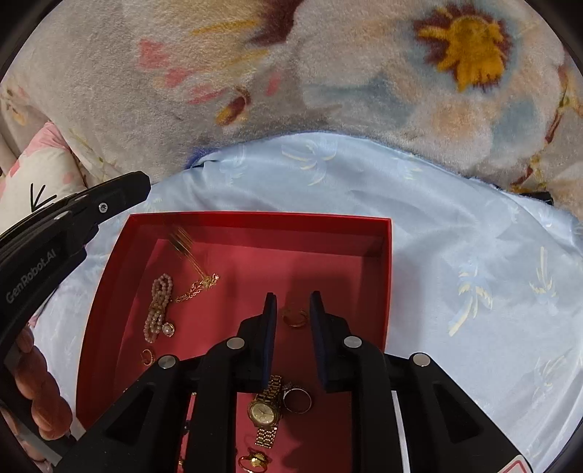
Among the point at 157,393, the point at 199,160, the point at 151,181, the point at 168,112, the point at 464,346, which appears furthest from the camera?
the point at 151,181

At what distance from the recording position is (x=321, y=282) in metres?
0.160

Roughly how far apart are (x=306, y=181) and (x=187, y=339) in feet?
0.547

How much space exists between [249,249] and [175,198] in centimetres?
13.8

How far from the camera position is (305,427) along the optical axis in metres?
0.113

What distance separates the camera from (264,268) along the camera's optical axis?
0.578 feet

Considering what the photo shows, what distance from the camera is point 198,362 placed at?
0.222 feet

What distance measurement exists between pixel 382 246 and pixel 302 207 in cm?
7.2

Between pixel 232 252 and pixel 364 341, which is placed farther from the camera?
pixel 232 252

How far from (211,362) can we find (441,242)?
0.507 ft

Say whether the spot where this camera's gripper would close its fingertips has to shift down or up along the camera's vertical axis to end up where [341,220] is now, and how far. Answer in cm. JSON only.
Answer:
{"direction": "up", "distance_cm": 5.0}

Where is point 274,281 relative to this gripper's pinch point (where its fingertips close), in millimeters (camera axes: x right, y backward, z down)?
(-15, -40, -9)

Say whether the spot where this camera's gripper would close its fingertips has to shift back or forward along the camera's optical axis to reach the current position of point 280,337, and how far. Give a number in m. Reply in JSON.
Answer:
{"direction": "forward", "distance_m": 0.019}

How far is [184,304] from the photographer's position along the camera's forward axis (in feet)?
0.585

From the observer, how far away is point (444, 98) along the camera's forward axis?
0.106 meters

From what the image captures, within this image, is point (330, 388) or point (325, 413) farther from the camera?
point (325, 413)

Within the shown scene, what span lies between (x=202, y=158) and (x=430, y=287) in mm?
255

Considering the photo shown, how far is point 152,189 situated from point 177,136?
10.8 cm

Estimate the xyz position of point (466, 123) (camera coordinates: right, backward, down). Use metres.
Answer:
(0.133, -0.115, -0.093)

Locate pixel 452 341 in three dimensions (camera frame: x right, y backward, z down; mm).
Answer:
(107, -113, 65)

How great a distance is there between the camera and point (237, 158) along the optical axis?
0.680ft

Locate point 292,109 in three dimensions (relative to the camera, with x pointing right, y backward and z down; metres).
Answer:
(-0.001, -0.164, -0.113)

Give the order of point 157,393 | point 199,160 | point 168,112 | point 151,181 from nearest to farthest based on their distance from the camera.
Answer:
1. point 157,393
2. point 168,112
3. point 199,160
4. point 151,181

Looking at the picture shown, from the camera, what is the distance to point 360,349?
2.69 inches

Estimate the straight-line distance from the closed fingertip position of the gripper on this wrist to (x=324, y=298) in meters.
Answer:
0.032

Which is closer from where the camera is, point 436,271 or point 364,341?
point 364,341

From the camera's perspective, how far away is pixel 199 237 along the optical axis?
0.197 meters
